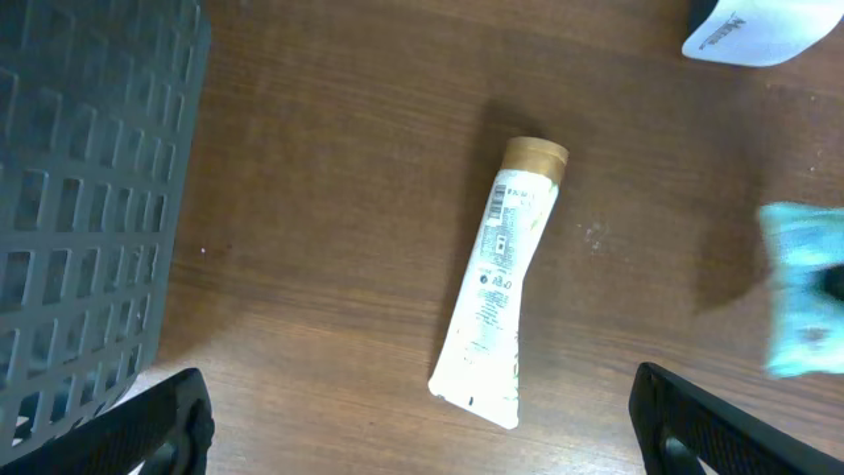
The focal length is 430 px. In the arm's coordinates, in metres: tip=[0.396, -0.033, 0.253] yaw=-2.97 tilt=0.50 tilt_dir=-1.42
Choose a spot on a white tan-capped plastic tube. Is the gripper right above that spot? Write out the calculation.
White tan-capped plastic tube: at (476, 371)
Going straight down, the gripper lands at: (417, 292)
Error right in the picture ~ 0.045 m
Error up in the picture ~ -0.057 m
Picture right, in the arm's axes = (cos(yaw), sin(yaw)) = (cos(-2.97), sin(-2.97)) = (-0.985, -0.171)
Picture up, in the arm's axes = (-sin(yaw), cos(yaw)) = (0.171, -0.985)
Move = error right * picture right + error up * picture up = 0.045 * (-0.985, -0.171) + (-0.057) * (0.171, -0.985) = (-0.054, 0.048) m
Target = tip + move = (0.396, -0.033) + (-0.054, 0.048) = (0.342, 0.015) m
Length of the move = sqrt((-0.054)**2 + 0.048**2) = 0.072 m
Lined up (within 0.02 m)? 0.072 >= 0.02, so no
